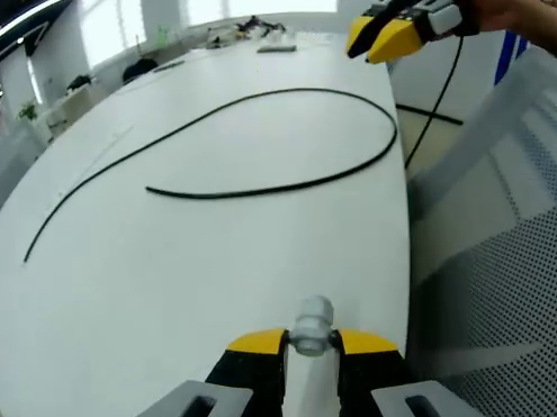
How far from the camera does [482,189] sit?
0.163 meters

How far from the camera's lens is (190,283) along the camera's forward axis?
0.654 feet

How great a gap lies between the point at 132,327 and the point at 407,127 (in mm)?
2397

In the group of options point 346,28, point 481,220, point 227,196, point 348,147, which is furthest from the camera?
point 346,28

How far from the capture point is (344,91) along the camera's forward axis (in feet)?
1.518

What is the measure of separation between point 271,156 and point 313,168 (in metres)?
0.061

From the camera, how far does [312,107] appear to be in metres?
0.418

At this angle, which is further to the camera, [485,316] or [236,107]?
[236,107]

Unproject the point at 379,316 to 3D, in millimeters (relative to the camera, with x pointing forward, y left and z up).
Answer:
(163, -79, -86)

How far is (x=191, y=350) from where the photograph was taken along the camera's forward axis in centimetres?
15.8

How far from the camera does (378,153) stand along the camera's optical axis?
307mm

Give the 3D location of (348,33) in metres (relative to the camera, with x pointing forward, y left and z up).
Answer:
(1.709, -0.575, 1.652)

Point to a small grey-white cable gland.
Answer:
(311, 325)

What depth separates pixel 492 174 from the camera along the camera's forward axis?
152 millimetres

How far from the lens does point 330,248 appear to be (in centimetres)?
21.1

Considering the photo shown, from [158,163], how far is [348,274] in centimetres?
31.8

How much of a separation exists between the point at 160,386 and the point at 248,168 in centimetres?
26.2

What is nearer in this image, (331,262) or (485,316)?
(485,316)
